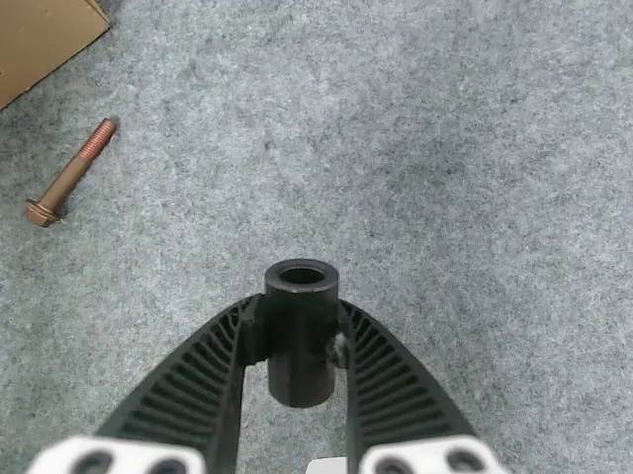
Which is at less depth: the bolt at pixel x=68, y=174 or the upright black sleeve at pixel x=300, y=341?
upright black sleeve
For my depth test, please say which of pixel x=251, y=76 and pixel x=309, y=337 is the farther object.
pixel x=251, y=76
Determine whether pixel x=147, y=43 is located at a distance greater than 100 millimeters from the camera. Return a boolean.
True
From this vantage point, how far off is pixel x=295, y=21? Give it in millimeters. Leave out the unit.
278
Could you estimate how far pixel x=211, y=244 is from the camera? Give it in millimeters. Leave out the unit.
265
Estimate depth: pixel x=518, y=221. Give it in millimeters. Leave out the unit.
252
